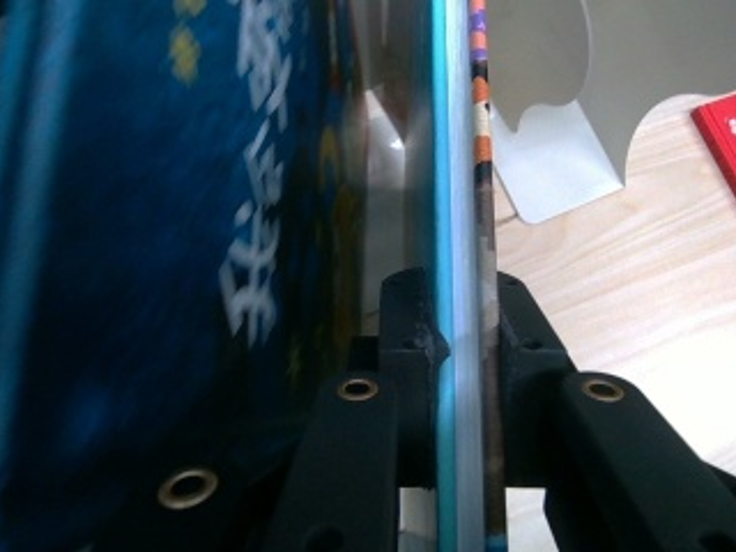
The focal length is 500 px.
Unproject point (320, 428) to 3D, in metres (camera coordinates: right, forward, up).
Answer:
(-0.006, 0.065, -0.020)

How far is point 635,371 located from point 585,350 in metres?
0.037

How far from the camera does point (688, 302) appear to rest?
0.339 meters

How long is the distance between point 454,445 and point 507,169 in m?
0.319

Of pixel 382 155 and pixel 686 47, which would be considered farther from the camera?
pixel 382 155

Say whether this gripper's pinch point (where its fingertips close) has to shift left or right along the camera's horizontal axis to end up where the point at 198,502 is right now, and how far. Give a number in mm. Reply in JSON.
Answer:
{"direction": "left", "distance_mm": 37}

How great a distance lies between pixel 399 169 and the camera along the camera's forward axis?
0.362 m

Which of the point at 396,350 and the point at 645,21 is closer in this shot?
the point at 396,350

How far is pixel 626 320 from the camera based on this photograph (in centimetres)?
33.8

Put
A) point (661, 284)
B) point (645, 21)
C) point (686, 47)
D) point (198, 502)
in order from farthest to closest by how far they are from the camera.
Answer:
point (661, 284) → point (645, 21) → point (686, 47) → point (198, 502)

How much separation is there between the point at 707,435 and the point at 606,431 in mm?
337

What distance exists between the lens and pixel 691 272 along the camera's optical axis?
0.344 m

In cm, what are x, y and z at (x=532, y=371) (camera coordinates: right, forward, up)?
(2.6, 7.7, -1.5)

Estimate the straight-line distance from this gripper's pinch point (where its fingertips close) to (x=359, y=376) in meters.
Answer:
0.041

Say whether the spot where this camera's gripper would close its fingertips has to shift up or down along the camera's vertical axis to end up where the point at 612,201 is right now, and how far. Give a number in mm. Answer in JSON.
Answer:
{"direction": "up", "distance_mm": 63}

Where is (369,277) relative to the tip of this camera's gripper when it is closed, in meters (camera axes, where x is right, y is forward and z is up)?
(-0.017, 0.231, 0.007)

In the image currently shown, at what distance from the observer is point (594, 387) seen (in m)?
0.072

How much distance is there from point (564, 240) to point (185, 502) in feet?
1.117

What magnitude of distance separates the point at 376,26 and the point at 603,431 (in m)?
0.281

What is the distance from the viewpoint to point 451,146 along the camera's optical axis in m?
0.091

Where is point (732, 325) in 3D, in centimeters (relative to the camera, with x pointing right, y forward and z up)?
(26.0, 33.5, -3.5)

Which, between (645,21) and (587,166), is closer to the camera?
(645,21)

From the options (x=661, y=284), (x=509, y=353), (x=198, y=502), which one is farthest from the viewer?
(x=661, y=284)

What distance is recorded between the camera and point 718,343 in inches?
13.08

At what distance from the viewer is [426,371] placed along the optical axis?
78 mm

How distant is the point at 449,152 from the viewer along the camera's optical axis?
0.090m

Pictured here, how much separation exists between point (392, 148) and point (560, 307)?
0.545 ft
